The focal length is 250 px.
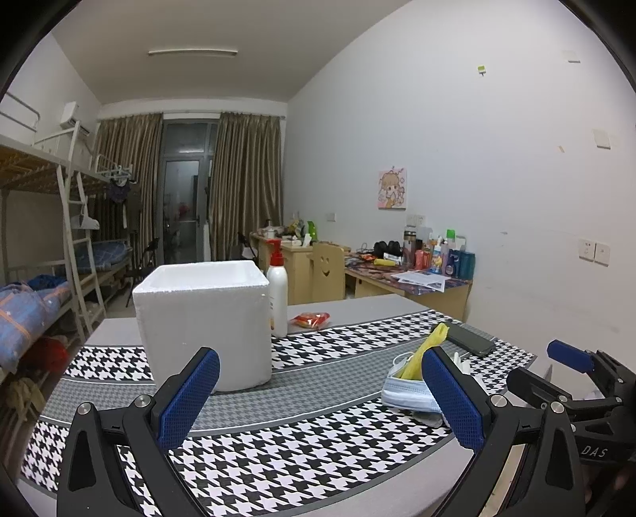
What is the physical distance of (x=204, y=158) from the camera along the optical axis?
332.5 cm

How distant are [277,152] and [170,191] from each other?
6.176 feet

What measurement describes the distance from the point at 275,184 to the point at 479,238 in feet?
11.154

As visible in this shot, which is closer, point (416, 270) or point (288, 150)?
point (416, 270)

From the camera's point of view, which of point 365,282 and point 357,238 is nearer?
point 365,282

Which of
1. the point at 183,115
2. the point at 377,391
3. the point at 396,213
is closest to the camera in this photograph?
the point at 377,391

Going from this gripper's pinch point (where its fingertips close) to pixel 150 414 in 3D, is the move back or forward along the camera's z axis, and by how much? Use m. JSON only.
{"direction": "back", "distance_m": 0.073}

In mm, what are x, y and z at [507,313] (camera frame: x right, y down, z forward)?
(953, 189, 968)

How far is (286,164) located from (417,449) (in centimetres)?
408.0

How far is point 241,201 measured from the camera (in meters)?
3.620

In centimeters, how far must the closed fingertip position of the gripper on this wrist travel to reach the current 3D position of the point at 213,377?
6.0

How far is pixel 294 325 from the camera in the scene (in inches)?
21.82

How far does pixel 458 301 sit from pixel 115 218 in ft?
14.006

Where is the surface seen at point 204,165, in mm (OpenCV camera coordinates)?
(-1864, -1806, 3358)

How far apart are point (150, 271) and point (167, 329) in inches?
121.09

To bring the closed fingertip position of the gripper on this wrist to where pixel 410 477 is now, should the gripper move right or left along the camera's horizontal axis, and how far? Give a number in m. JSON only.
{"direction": "right", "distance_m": 0.095}

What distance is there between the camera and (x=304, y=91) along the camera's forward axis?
9.712 ft

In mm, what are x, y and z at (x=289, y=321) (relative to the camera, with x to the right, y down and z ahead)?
(-72, 105, 573)

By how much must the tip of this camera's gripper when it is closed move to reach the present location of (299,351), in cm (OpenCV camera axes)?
(-3.9, 10.5, 31.2)

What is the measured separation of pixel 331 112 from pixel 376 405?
2.903m

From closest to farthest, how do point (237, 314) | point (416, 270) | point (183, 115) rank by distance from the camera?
1. point (237, 314)
2. point (416, 270)
3. point (183, 115)

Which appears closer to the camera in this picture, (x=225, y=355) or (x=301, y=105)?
(x=225, y=355)

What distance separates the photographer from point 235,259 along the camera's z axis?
336.7cm

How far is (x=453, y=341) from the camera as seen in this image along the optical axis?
1.556 ft

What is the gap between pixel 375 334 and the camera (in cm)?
52.6

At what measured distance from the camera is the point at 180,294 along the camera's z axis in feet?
0.822

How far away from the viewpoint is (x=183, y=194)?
131.02 inches
